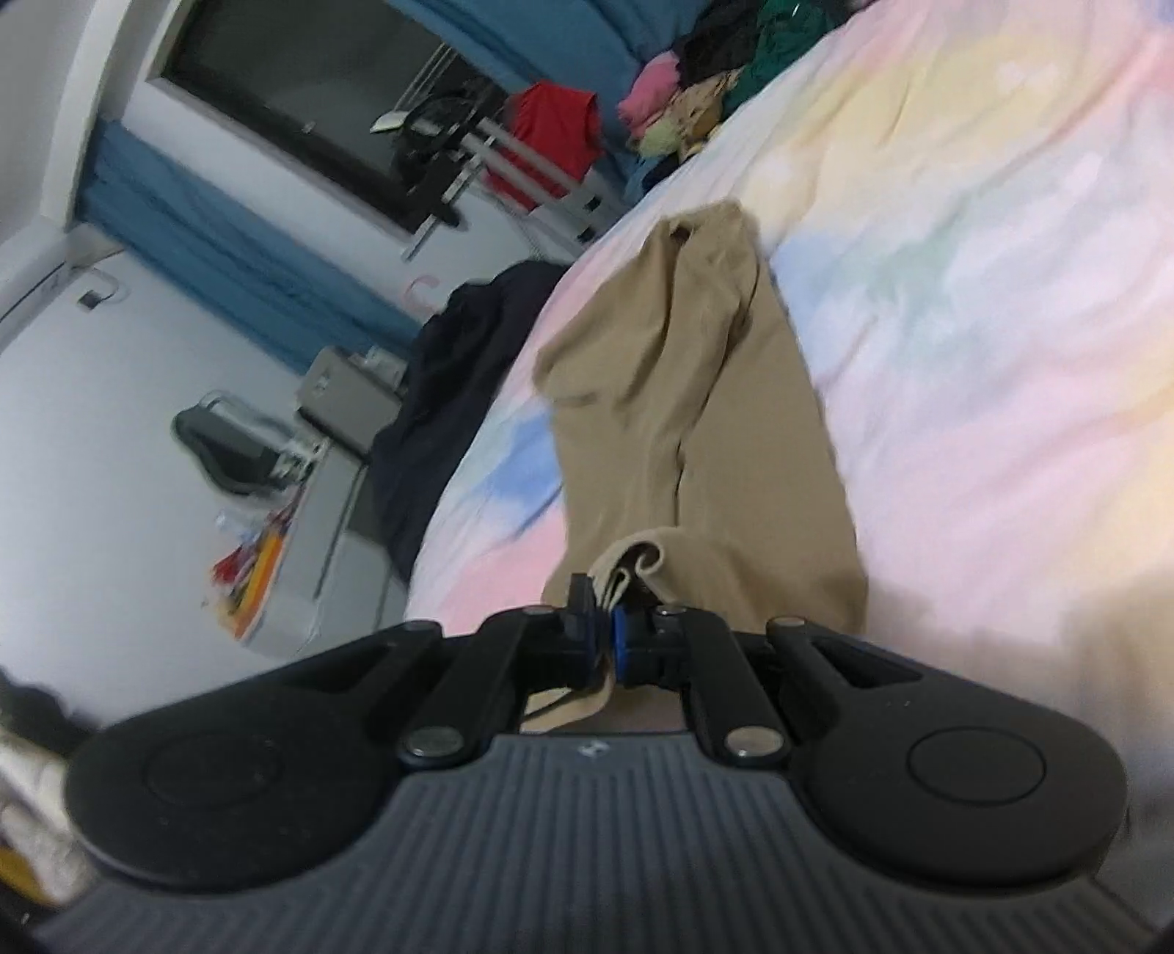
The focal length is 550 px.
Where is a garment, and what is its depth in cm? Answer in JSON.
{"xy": [467, 349], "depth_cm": 76.2}
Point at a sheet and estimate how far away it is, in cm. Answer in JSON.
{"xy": [955, 180], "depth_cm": 31.9}
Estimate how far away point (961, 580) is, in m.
0.212
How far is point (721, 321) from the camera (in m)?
0.413
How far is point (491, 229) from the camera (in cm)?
180.6
